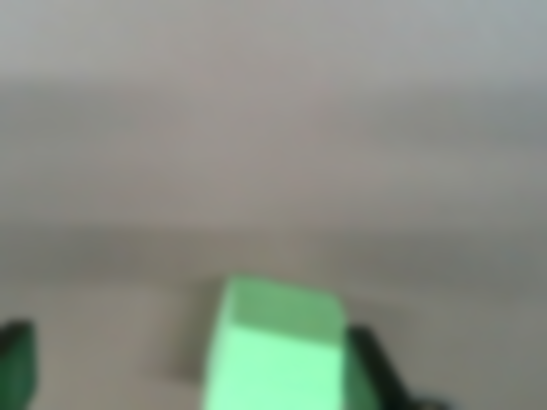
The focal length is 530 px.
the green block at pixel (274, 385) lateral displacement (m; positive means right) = 0.034
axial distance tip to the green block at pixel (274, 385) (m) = 0.067
